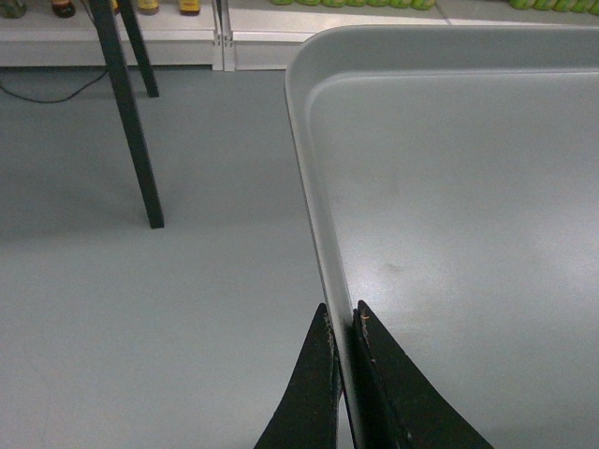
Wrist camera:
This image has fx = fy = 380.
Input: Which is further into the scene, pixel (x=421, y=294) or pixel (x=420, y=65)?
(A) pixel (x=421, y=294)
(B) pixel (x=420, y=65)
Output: B
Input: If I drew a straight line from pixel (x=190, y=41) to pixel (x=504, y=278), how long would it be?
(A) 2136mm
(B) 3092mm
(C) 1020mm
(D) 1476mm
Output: D
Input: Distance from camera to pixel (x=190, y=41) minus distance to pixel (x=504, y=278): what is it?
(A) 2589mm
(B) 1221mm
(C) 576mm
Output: B
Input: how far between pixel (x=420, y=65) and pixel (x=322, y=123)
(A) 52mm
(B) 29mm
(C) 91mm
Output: A
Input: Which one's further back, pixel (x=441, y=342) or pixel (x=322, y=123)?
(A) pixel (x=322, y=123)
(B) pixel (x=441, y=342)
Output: A
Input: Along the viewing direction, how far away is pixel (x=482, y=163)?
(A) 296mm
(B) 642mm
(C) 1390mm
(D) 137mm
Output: D
